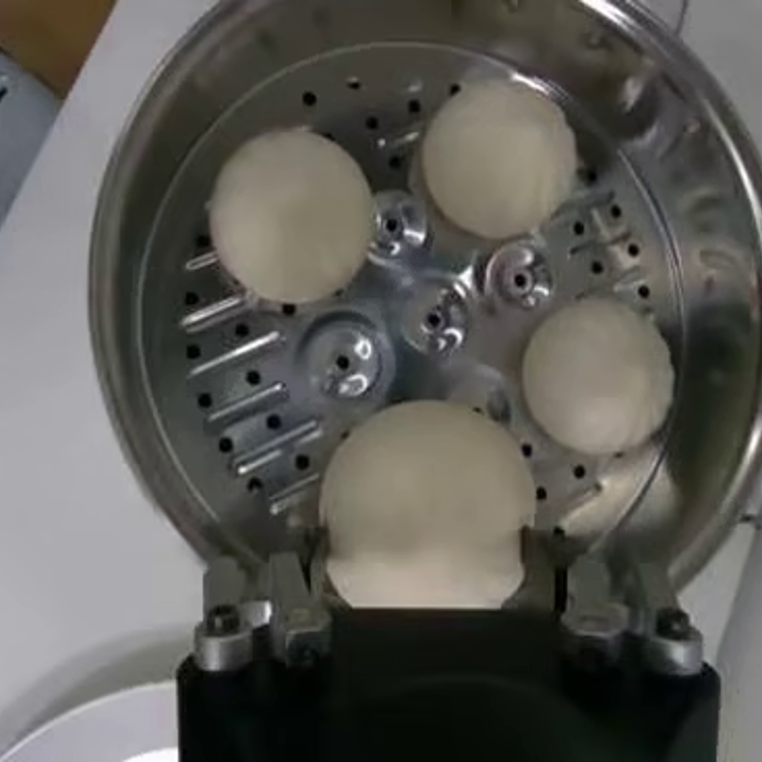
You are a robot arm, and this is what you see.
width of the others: 7.1 centimetres.
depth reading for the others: 28.9 centimetres.
